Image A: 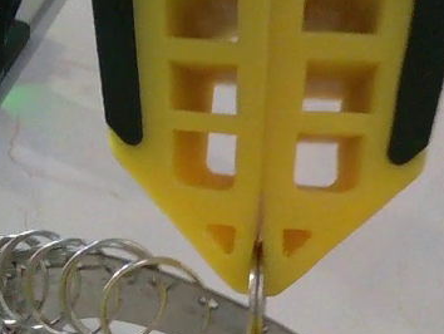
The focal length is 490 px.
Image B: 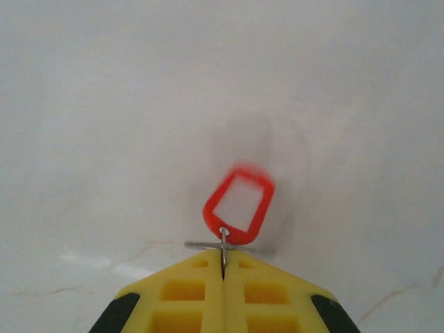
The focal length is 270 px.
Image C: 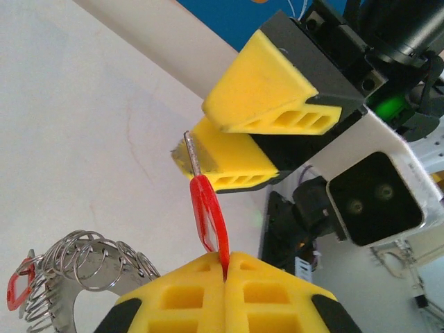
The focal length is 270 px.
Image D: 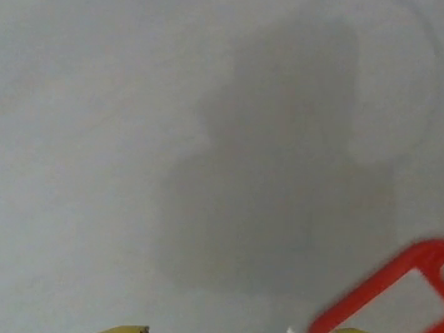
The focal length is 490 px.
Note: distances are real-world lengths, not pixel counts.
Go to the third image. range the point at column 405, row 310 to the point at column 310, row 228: 16.2 inches
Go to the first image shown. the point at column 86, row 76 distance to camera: 16.8 inches
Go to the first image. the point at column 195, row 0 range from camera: 3.0 inches
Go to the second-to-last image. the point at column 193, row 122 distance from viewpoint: 23.2 inches
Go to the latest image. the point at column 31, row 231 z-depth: 5.1 inches
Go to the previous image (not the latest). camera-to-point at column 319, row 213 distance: 16.9 inches
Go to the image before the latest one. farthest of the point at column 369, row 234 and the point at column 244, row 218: the point at column 244, row 218
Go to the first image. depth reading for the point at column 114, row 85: 3.0 inches
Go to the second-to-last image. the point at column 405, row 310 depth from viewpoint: 25.1 inches
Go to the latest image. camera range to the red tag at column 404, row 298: 4.7 inches
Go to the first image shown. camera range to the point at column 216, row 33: 3.4 inches
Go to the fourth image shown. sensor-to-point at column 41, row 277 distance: 5.2 inches
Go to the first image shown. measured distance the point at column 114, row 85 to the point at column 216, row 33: 0.8 inches
